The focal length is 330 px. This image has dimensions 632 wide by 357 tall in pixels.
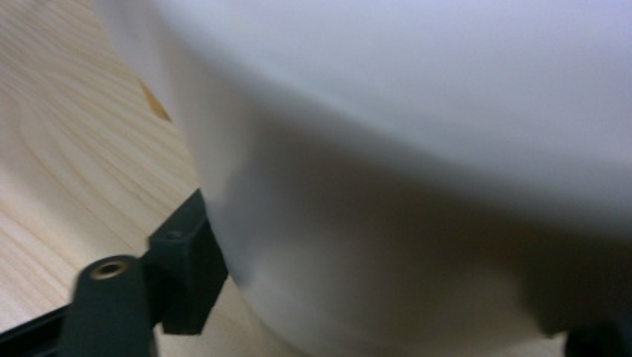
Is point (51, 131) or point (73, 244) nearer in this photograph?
point (73, 244)

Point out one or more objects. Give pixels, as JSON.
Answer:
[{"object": "cup", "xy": [416, 149]}]

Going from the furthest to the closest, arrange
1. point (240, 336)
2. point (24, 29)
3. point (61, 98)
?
point (24, 29)
point (61, 98)
point (240, 336)

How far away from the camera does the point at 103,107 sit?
187 millimetres

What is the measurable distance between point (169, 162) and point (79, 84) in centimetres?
8.7

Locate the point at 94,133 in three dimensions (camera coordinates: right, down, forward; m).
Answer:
(-0.121, -0.025, 0.177)

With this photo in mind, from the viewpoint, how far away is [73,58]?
210mm

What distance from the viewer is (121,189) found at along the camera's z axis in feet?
0.520

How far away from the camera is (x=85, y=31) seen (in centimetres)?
22.7

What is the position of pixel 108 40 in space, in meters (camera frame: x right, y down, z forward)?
(-0.144, -0.096, 0.224)

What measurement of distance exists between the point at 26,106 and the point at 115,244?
0.364 ft

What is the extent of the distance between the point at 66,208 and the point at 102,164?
27 mm

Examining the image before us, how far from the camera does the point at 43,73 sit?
200mm

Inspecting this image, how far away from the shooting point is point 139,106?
190mm

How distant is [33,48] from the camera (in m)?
0.212

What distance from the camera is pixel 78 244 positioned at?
5.56 inches

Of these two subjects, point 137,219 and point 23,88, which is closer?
point 137,219
